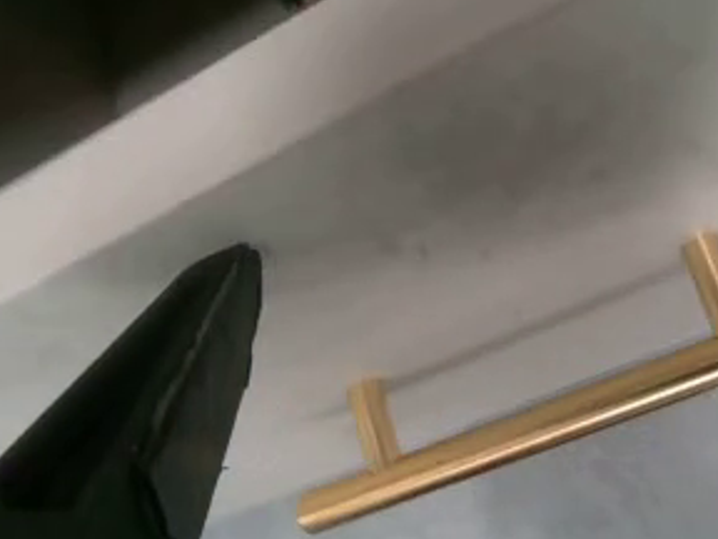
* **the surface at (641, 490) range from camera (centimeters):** 60
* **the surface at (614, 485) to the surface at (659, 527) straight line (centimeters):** 5
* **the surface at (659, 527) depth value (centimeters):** 59
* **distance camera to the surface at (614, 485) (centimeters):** 61
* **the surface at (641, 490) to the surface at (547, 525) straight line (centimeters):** 8
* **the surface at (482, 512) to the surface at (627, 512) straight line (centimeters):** 12
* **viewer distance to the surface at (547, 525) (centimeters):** 64
